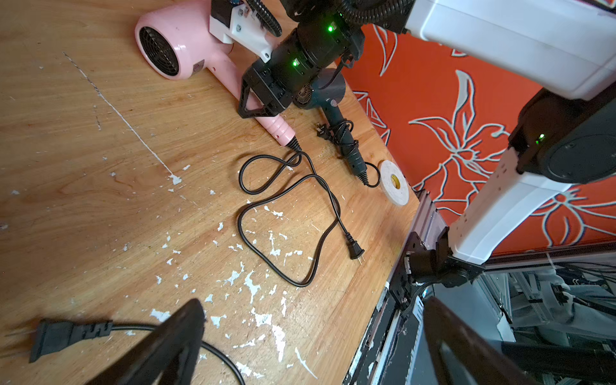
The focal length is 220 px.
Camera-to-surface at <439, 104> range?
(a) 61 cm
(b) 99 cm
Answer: (a)
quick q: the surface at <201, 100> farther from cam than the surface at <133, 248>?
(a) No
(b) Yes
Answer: (b)
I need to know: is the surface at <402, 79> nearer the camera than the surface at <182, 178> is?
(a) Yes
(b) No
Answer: (b)
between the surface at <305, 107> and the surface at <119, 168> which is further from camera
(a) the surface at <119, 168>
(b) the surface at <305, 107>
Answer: (b)
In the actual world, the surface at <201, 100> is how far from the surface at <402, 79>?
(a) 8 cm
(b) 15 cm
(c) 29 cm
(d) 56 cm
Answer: (d)
